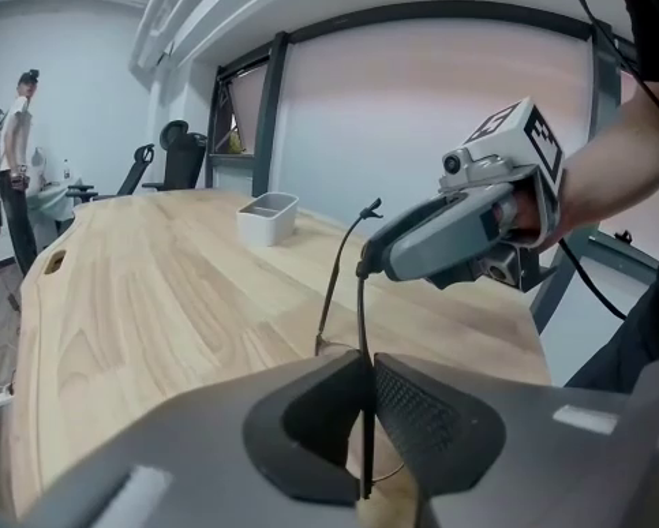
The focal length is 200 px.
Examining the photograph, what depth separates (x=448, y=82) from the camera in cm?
59.5

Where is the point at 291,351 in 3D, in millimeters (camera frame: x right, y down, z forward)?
(-39, 86, 197)

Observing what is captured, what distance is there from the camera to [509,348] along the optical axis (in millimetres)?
200

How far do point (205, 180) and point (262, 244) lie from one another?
2.062m

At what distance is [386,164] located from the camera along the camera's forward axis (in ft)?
2.911

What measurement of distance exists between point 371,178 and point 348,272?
763mm

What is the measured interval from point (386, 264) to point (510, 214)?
0.096 m

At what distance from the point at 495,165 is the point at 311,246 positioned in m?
0.381

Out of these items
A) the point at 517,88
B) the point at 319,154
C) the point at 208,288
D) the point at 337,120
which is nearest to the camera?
the point at 208,288

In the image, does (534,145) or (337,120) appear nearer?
(534,145)

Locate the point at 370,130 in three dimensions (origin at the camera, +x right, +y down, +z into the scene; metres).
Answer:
(0.184, -0.662, 0.885)

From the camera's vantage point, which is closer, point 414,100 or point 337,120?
point 414,100

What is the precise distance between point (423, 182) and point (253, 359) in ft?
2.983

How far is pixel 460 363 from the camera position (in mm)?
186

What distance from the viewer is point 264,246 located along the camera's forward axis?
424 mm

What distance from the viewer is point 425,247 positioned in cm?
10.9

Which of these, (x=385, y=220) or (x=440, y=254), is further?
(x=385, y=220)

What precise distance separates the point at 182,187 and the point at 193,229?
3.086ft

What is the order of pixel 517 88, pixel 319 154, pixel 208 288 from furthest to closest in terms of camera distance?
pixel 319 154, pixel 517 88, pixel 208 288

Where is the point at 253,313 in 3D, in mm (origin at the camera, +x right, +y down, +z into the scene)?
(-91, 58, 241)

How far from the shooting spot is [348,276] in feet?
1.143

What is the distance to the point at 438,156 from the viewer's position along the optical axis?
0.731 meters

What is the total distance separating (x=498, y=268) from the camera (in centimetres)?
14.1
